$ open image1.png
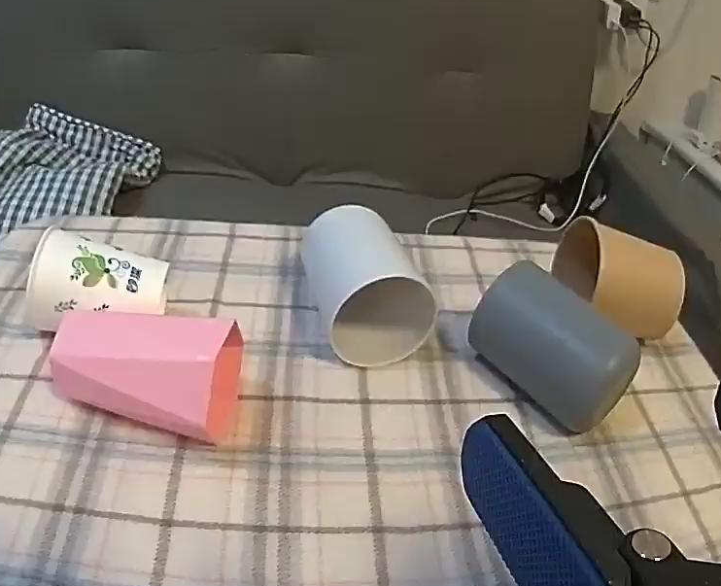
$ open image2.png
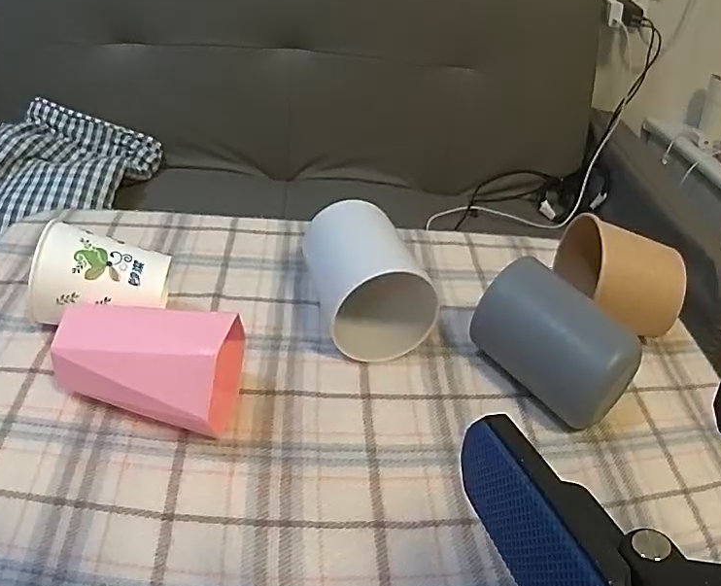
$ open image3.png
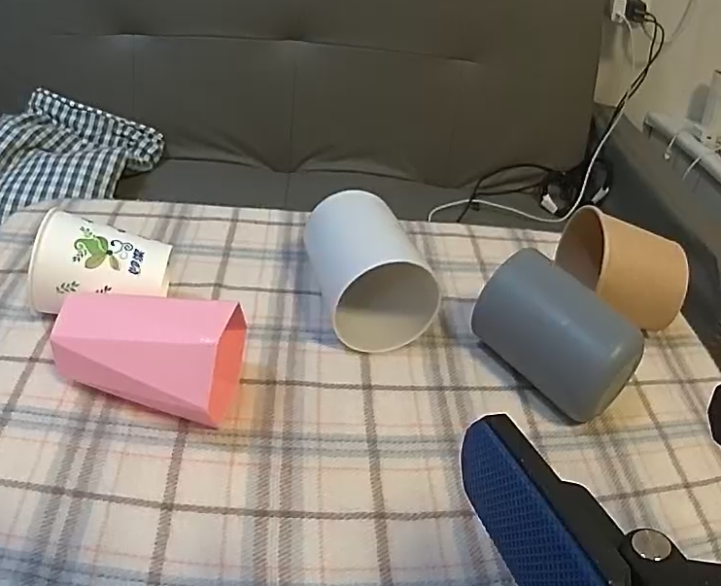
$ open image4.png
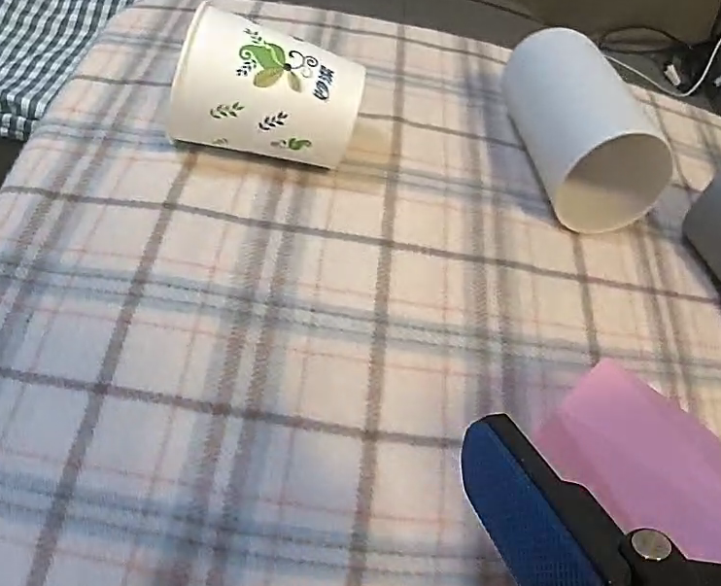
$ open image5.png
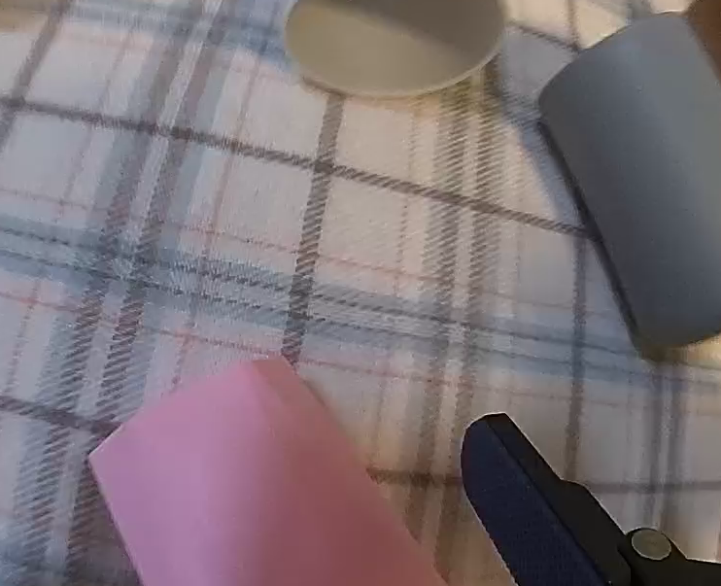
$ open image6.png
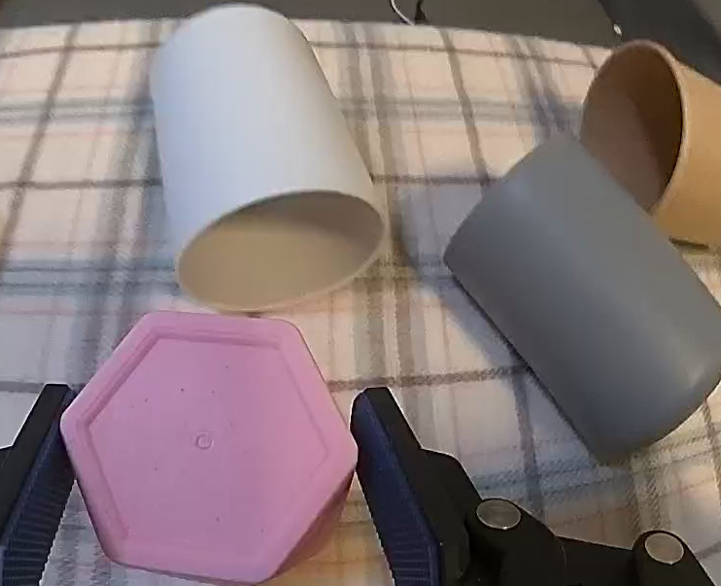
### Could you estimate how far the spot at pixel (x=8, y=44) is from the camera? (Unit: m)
0.264

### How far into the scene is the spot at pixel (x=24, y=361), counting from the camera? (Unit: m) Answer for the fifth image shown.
0.146

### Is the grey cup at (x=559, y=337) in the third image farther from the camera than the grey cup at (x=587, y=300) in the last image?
yes

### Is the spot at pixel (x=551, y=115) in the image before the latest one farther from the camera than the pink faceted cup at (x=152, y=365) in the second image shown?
no

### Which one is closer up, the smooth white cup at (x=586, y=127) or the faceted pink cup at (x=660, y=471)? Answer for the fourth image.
faceted pink cup

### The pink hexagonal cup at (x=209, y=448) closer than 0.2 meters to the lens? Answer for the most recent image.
yes

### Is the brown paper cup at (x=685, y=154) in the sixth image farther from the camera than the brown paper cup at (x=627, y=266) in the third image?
no

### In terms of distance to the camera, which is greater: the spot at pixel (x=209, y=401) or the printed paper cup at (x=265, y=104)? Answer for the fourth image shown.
printed paper cup at (x=265, y=104)

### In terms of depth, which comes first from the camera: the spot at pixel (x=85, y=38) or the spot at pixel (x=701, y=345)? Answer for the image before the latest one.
spot at pixel (x=85, y=38)

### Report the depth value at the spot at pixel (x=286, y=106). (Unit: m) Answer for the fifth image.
0.193

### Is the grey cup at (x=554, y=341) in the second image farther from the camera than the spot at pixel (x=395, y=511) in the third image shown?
yes

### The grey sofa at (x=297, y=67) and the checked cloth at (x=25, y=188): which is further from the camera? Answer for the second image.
grey sofa

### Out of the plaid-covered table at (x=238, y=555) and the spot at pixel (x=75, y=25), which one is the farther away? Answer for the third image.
spot at pixel (x=75, y=25)

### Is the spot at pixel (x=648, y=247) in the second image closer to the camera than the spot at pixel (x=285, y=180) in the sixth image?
no

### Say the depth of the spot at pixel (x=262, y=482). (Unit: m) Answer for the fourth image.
0.198

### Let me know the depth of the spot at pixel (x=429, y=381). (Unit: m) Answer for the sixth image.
0.222

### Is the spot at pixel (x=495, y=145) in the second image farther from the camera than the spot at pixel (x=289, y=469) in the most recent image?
yes

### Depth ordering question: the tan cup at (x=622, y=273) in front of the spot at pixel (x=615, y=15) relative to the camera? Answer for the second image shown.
yes

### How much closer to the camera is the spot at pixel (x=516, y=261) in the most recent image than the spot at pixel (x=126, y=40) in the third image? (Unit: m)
0.736

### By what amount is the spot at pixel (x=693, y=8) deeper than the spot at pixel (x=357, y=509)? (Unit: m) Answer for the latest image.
0.415

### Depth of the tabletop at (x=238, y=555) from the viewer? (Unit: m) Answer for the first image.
0.262

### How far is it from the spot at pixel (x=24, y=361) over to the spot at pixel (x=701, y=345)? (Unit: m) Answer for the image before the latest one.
0.260

